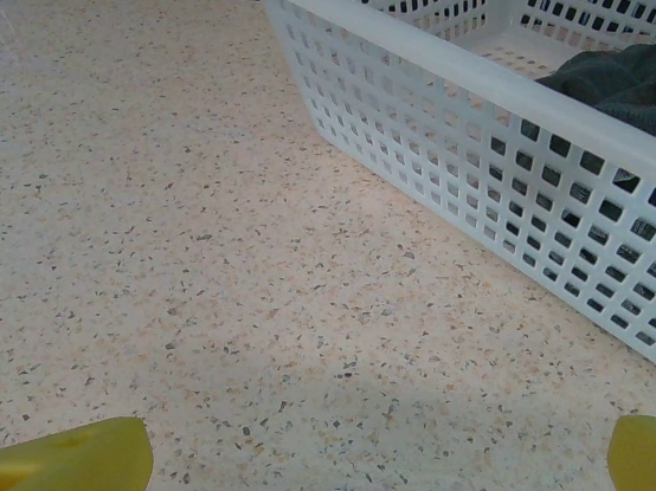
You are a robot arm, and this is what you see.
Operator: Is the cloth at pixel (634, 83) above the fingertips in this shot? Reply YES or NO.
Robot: YES
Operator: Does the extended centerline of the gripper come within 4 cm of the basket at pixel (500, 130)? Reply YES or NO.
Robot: NO
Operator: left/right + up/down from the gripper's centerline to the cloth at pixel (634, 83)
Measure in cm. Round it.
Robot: Right by 14 cm, up by 5 cm
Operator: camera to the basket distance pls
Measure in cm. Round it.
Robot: 15 cm
